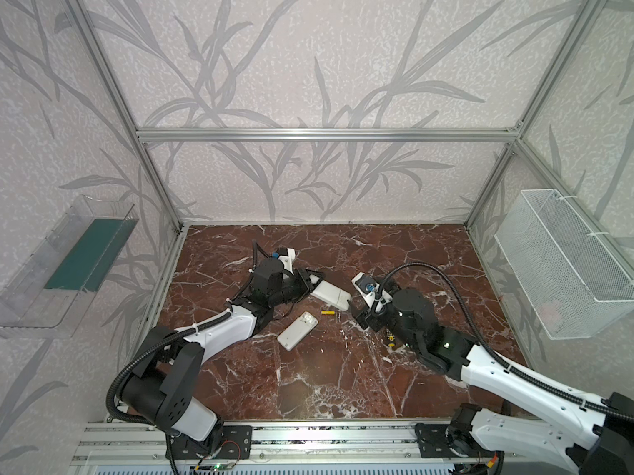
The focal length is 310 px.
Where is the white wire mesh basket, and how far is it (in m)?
(577, 287), 0.638 m
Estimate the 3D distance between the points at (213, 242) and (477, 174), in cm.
102.7
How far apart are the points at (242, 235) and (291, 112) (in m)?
0.504
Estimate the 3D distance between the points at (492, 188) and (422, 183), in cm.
24.6
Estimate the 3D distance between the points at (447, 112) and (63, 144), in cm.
104.3
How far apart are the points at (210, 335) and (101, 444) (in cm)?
55.4
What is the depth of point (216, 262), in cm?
113.1
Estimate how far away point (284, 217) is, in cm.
127.1
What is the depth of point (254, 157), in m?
1.065
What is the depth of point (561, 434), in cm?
50.4
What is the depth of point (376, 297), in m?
0.626
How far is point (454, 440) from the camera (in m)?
0.667
